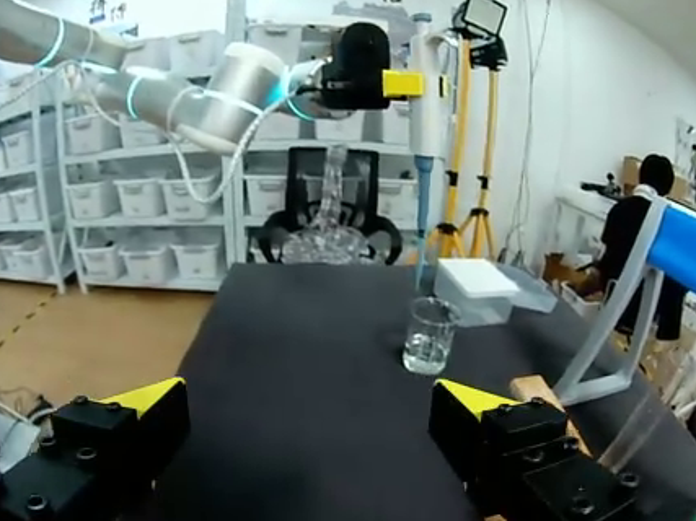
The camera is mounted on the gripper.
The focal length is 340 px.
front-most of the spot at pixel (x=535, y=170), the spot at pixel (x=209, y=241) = the spot at pixel (x=209, y=241)
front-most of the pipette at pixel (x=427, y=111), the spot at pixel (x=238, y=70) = the pipette at pixel (x=427, y=111)
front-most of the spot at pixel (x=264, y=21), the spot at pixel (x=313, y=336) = the spot at pixel (x=313, y=336)
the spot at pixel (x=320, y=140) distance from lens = 1.70m
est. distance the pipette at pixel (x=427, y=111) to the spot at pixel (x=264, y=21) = 1.63m
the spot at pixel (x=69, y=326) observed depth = 1.51m
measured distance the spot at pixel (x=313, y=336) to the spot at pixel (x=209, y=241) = 1.68m
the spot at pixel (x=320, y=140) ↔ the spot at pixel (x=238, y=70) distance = 1.33m
